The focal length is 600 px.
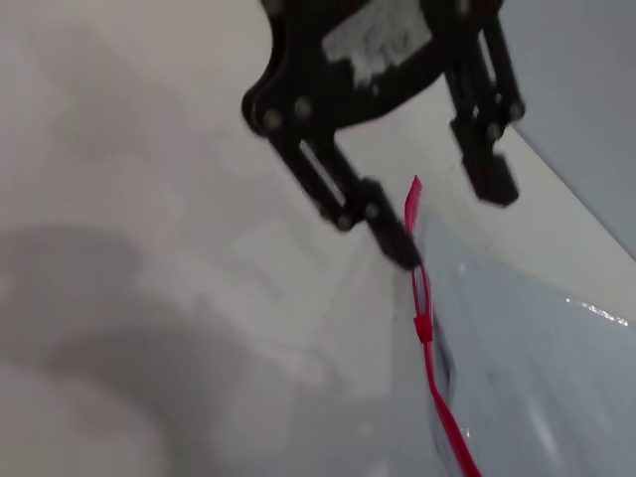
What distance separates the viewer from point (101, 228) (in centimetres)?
38.9

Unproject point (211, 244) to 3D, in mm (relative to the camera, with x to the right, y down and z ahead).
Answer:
(-75, 3, 395)

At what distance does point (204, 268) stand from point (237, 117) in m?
0.162

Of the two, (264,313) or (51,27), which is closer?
(264,313)

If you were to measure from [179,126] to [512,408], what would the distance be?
0.313 meters

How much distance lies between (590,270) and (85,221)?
35.6 centimetres

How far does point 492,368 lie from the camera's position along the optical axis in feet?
1.217

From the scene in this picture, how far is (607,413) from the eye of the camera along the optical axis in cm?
36.4

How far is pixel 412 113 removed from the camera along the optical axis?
54.7 cm

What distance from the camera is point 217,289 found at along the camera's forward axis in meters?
0.371

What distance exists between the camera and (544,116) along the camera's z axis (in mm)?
541

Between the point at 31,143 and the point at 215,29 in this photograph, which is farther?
the point at 215,29

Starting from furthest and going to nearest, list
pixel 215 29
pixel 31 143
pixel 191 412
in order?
pixel 215 29
pixel 31 143
pixel 191 412

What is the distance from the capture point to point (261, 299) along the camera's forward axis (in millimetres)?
372

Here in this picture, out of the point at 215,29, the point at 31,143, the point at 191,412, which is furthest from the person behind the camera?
the point at 215,29

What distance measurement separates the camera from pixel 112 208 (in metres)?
0.401

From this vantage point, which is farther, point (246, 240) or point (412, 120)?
point (412, 120)

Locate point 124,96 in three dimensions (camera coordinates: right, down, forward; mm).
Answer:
(-159, -114, 483)

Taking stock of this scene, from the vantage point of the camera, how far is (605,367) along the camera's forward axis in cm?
38.7

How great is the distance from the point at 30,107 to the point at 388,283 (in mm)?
297

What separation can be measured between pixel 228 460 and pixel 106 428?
62mm

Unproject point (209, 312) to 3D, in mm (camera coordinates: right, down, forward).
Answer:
(-69, 43, 359)

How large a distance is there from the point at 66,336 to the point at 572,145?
42.0 cm
